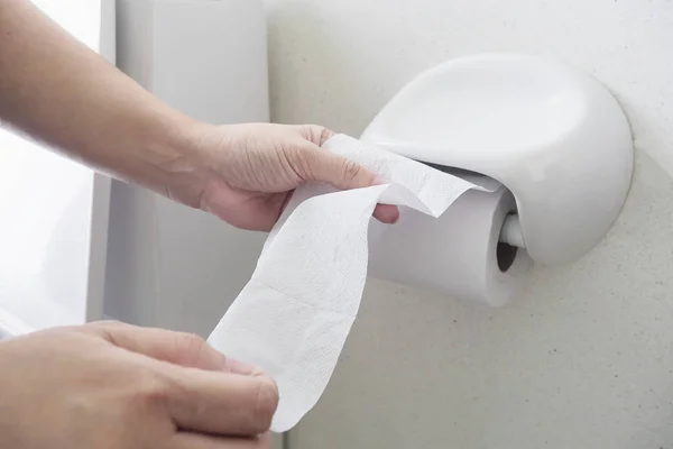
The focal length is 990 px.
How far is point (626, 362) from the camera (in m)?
0.688
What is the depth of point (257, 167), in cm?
65.4
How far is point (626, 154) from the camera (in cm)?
64.4
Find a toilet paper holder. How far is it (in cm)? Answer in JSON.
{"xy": [521, 144], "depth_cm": 62.8}
